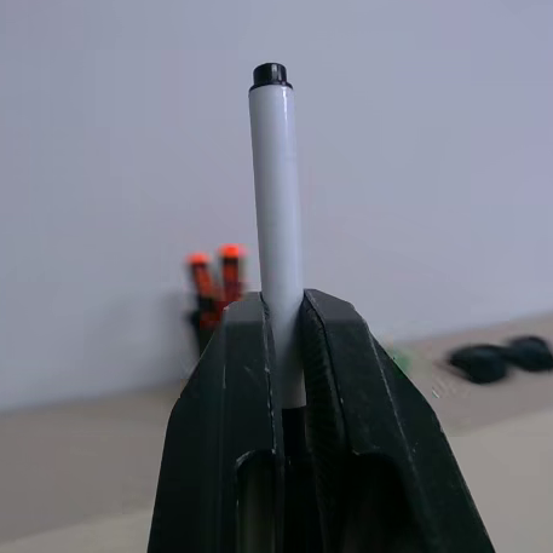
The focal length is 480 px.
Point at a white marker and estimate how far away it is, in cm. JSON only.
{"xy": [271, 98], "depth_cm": 9.3}
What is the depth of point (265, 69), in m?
0.094
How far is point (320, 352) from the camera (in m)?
0.072
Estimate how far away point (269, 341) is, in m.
0.078
